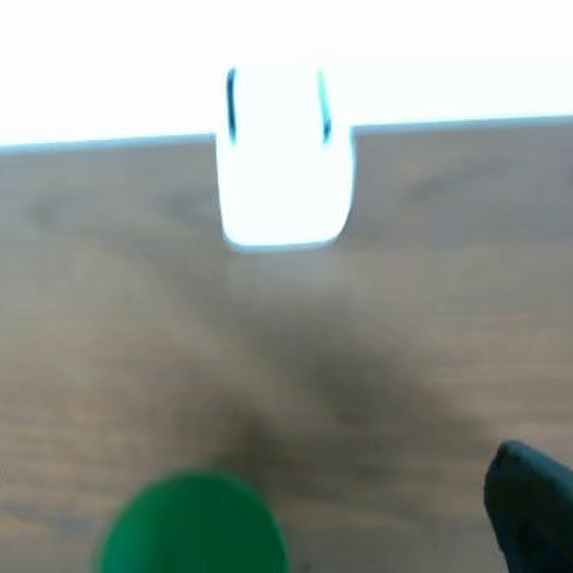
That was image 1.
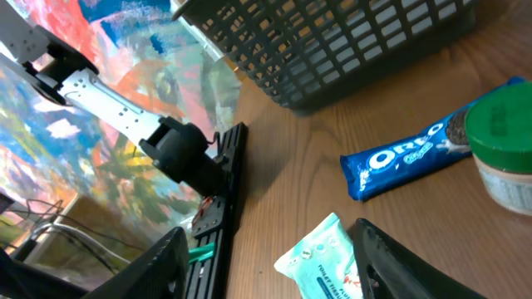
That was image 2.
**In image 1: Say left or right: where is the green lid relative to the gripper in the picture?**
left

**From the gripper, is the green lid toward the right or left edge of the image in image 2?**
right

